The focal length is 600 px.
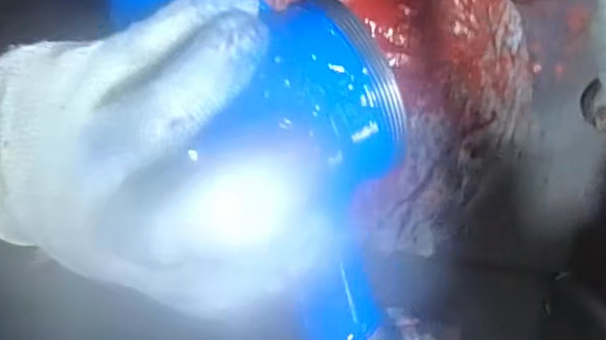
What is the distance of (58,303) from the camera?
417mm

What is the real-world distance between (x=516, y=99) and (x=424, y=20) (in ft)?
0.46

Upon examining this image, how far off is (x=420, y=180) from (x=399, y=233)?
0.06 m

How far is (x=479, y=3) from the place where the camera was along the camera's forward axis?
2.138 feet

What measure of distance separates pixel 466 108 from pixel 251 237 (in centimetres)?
51.3

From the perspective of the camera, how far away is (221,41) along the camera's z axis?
0.19m

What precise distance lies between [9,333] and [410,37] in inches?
18.55

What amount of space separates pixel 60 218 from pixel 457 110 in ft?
1.74

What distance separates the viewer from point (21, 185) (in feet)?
0.69

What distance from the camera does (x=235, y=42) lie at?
0.19 m

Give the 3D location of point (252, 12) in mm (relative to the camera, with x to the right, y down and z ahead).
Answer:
(-17, -55, 204)

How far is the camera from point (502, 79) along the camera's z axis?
0.66 meters

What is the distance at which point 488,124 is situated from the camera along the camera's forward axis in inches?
26.18

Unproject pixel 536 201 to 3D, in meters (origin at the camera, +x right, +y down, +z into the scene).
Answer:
(0.282, 0.037, 0.704)

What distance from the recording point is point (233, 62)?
187 millimetres

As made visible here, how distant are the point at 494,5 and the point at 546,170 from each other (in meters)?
0.21

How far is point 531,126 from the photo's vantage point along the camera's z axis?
2.253 ft

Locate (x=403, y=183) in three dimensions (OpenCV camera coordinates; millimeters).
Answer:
(118, 13, 689)
